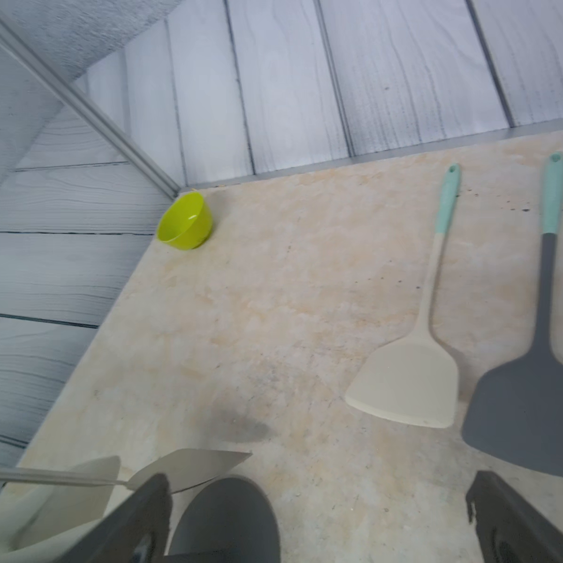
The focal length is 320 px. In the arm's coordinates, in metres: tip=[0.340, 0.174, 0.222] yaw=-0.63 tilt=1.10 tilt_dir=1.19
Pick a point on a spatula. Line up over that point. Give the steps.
Spatula: pixel (404, 388)
Going straight down, the gripper lands at: (440, 508)
Error right in the image ~ -0.010 m
Error up in the image ~ 0.082 m
Image right, in the arm's axes = (cos(yaw), sin(yaw)) = (cos(-0.63), sin(-0.63)) = (0.808, -0.589)
Image up, in the arm's axes = (-sin(yaw), cos(yaw)) = (0.589, 0.808)
Move = error right * image right + error up * image up = -0.010 * (0.808, -0.589) + 0.082 * (0.589, 0.808) = (0.040, 0.072) m
Goal = tip + move = (0.340, 0.174) + (0.040, 0.072) = (0.380, 0.246) m
Distance to move = sqrt(0.040**2 + 0.072**2) = 0.082 m
Lined up before the move (within 0.02 m)? 0.082 >= 0.02, so no
